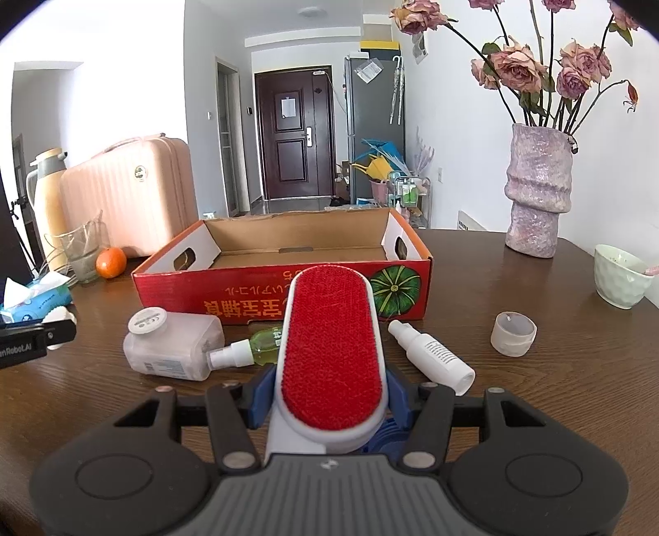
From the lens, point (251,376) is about 26 cm away.
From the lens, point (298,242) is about 51 cm away.
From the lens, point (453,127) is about 137 cm away.
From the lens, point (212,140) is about 284 cm away.
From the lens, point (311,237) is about 51 cm away.
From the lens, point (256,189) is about 442 cm away.
